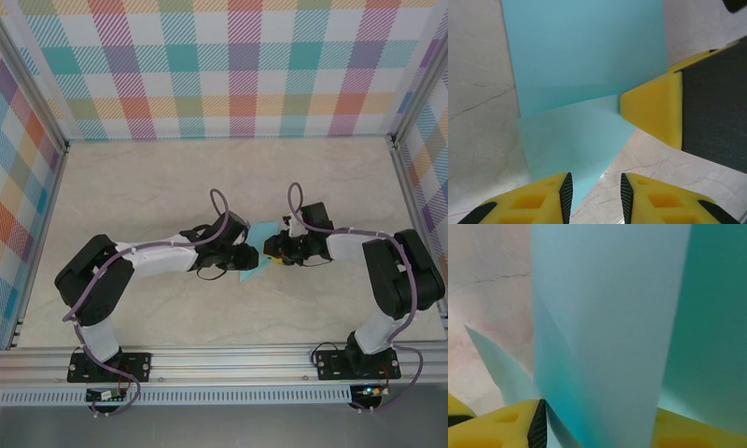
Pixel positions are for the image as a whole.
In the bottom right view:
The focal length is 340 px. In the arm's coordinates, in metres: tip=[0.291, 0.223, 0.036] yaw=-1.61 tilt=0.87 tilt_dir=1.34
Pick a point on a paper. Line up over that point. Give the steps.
Paper: at (620, 236)
Spot straight below the gripper: (578, 416)
Offset right in the picture ≈ 0.009 m
Offset up in the picture ≈ 0.050 m
Picture right, in the arm's axes = (cos(yaw), sin(yaw)) = (cos(-1.61), sin(-1.61)) = (-0.039, -0.999)
Picture up, in the arm's axes = (-sin(yaw), cos(yaw)) = (0.999, -0.039)
Move = offset right × picture right + offset up × picture up = 0.009 × (-0.039, -0.999) + 0.050 × (0.999, -0.039) = (0.050, -0.011) m
New position = tip + move = (0.291, 0.223) + (0.050, -0.011) = (0.341, 0.212) m
Distance to move = √(0.050² + (-0.011)²) = 0.051 m
Lined up already (within 0.02 m)? 0.051 ≥ 0.02, so no
